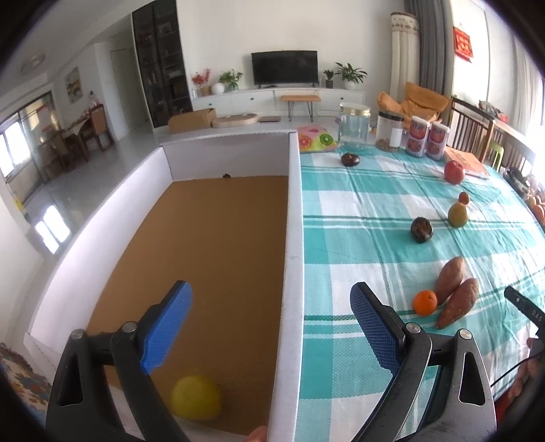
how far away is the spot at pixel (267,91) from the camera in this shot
7.7 feet.
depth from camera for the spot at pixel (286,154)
1.3 feet.
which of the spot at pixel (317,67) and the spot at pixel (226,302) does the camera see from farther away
The spot at pixel (317,67).
